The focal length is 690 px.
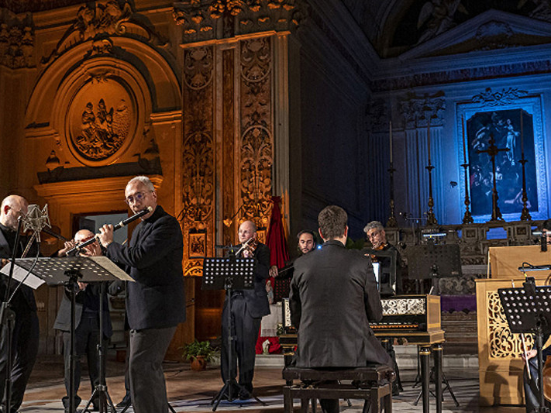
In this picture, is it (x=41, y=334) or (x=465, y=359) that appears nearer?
(x=465, y=359)

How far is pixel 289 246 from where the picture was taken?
11.4 meters

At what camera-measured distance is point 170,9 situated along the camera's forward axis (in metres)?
13.1

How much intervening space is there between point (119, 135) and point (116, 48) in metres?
1.71

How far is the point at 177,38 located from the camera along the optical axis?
12964 mm

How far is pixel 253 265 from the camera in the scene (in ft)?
21.1

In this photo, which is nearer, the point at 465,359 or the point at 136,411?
the point at 136,411

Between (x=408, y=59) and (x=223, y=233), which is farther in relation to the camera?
(x=408, y=59)

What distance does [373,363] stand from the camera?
13.5 ft

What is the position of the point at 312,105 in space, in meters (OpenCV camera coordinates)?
(0.72, -1.95, 13.32)

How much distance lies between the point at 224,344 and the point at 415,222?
10.0 meters

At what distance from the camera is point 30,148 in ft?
46.1

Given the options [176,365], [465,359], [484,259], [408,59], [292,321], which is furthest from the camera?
[408,59]

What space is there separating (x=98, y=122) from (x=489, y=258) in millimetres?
9248

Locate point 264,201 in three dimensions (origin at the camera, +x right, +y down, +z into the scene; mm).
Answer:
(-181, -91, 11591)

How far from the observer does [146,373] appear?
4.28m

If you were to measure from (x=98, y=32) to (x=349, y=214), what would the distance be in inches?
255

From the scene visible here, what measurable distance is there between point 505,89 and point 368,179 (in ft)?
12.8

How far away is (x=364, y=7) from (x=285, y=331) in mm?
12487

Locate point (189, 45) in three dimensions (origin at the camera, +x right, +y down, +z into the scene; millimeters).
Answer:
(-1559, -2928, 12584)

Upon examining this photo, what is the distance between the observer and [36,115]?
14.1 metres

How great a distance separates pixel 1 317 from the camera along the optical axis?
4463 millimetres

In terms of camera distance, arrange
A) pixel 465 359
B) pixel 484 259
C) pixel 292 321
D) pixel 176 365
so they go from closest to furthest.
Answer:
pixel 292 321 → pixel 465 359 → pixel 176 365 → pixel 484 259
